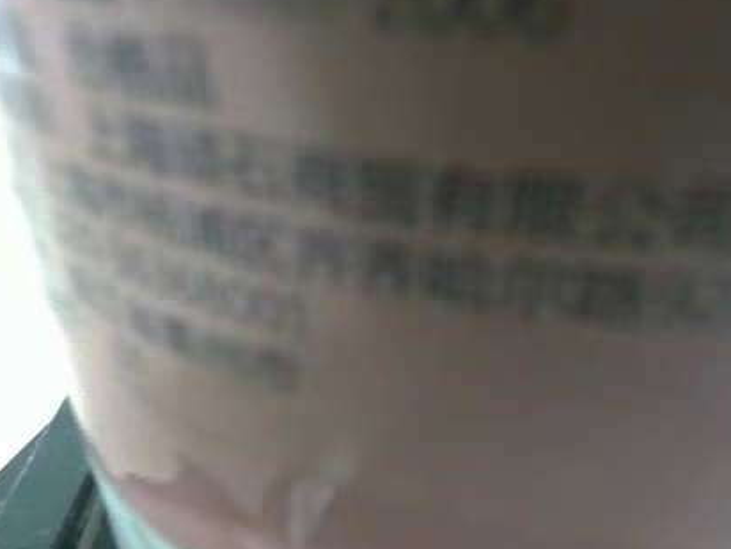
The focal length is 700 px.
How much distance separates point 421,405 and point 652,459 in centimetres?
1.8

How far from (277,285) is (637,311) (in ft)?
0.087

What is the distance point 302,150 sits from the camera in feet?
0.154

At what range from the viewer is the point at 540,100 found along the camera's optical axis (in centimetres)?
4.5

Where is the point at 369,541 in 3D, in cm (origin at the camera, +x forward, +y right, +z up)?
(5.4, 0.0, -2.1)

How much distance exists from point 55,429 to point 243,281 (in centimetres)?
3.3

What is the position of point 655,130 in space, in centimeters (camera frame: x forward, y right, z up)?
(4.6, 1.9, 1.0)

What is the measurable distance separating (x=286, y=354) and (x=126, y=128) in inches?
0.80

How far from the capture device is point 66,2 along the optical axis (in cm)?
4.9

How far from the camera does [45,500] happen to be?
2.48 inches

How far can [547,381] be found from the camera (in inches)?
1.98

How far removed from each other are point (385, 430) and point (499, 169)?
22 millimetres

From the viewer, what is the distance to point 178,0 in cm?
4.6

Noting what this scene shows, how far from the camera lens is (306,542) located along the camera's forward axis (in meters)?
0.056

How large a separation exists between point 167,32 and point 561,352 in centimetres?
3.5

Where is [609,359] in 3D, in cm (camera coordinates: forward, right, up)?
(5.0, 1.8, -0.6)

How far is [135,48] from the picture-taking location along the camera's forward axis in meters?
0.048

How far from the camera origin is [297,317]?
0.052 m
